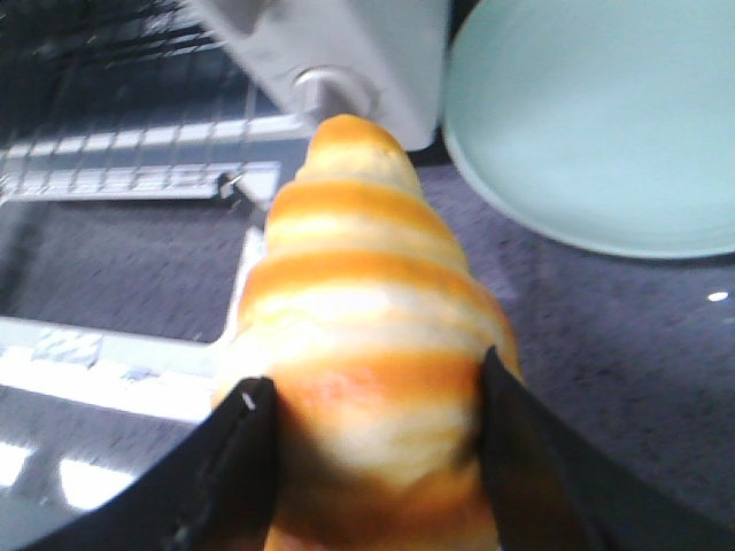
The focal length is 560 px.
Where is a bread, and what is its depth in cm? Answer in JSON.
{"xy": [371, 326], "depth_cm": 10.1}
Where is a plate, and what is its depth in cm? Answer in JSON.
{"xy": [590, 109], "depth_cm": 28.8}
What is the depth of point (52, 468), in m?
0.336
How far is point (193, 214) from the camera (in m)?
0.374
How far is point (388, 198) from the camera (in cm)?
12.1
